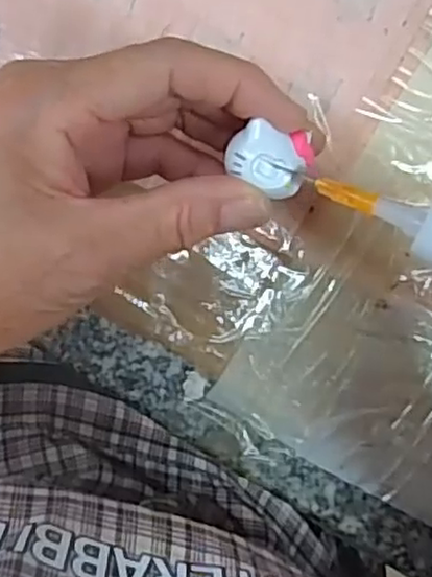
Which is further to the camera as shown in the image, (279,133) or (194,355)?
(194,355)

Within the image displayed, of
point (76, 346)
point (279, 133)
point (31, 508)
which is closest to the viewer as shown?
point (279, 133)

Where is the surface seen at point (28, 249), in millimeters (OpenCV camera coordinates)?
(-50, -11, 183)

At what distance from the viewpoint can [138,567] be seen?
222 millimetres

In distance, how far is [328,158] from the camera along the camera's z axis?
28.1 cm

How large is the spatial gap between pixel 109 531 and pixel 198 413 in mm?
77

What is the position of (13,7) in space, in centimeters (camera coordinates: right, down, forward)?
(-7.6, -10.5, 24.6)

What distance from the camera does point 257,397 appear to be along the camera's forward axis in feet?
0.968

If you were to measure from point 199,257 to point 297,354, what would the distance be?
0.057 meters

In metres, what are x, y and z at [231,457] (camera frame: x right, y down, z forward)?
(0.005, 0.068, 0.300)

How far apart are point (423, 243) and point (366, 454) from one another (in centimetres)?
14.6

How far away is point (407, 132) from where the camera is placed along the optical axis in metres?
0.284

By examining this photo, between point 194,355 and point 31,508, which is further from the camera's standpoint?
point 194,355

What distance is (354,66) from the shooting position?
0.277 meters

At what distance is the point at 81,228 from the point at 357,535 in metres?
0.202

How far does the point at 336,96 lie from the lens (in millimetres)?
277

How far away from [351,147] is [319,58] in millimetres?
38

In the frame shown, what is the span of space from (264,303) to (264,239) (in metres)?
0.026

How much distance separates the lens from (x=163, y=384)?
28.9 cm

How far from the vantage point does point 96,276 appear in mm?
190

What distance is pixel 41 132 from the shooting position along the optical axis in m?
0.174

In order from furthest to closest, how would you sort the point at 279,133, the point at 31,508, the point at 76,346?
the point at 76,346, the point at 31,508, the point at 279,133
